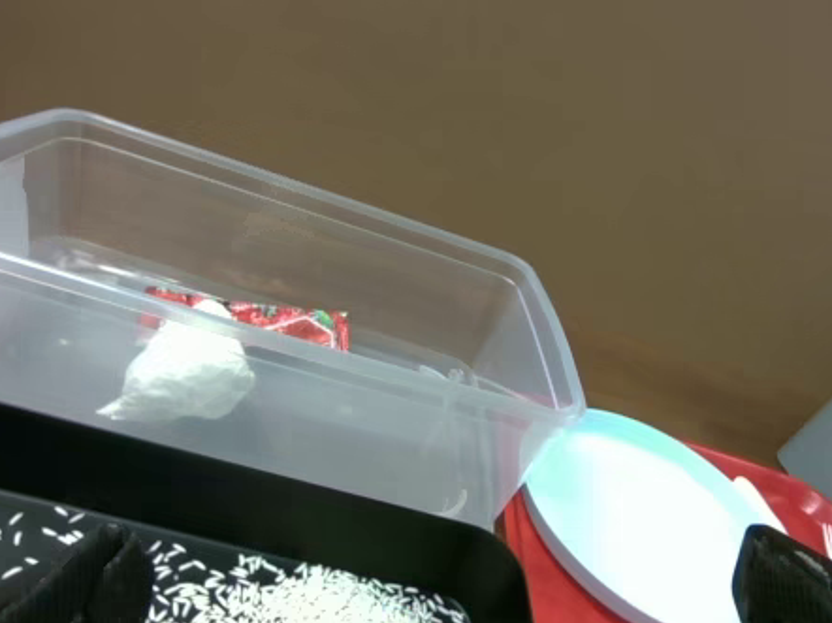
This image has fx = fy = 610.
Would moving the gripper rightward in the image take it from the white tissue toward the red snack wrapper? yes
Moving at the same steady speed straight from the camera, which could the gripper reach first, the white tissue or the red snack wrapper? the white tissue
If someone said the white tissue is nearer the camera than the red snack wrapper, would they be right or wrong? right
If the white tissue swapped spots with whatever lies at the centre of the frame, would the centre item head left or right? left
